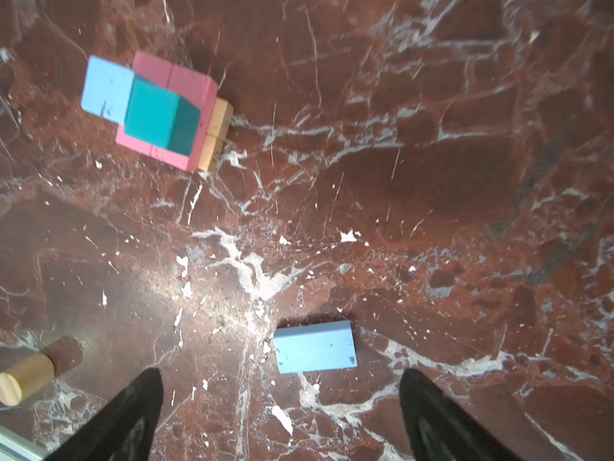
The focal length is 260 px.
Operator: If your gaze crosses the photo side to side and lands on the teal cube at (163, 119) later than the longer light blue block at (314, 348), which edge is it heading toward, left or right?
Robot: Left.
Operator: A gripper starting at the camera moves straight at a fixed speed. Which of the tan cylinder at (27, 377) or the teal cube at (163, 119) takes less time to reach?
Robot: The teal cube.
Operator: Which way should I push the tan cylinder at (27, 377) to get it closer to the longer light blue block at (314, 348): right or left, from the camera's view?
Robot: Right.
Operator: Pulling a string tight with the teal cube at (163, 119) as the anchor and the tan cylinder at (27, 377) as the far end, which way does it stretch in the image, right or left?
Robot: Left.
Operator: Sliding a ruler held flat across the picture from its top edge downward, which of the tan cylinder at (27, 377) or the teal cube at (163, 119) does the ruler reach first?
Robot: The teal cube.
